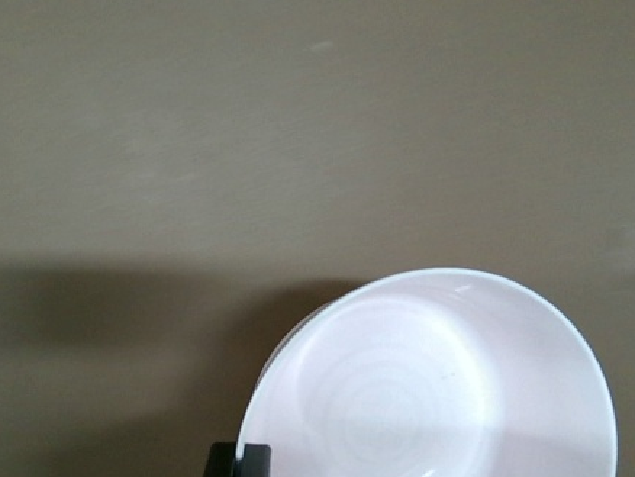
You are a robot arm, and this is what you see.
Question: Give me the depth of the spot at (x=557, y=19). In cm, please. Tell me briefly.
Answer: It's 23 cm away.

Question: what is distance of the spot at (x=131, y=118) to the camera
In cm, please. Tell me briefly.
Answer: Approximately 19 cm.

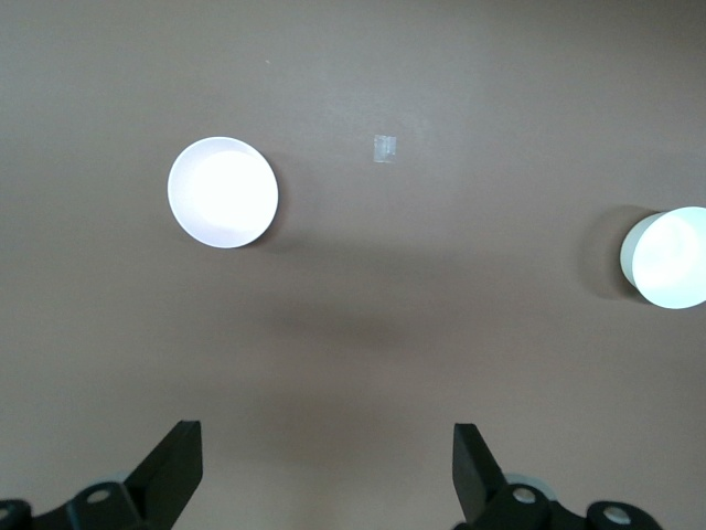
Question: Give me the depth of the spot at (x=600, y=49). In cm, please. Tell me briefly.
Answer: It's 47 cm away.

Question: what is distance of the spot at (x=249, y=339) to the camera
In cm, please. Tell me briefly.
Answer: Approximately 55 cm.

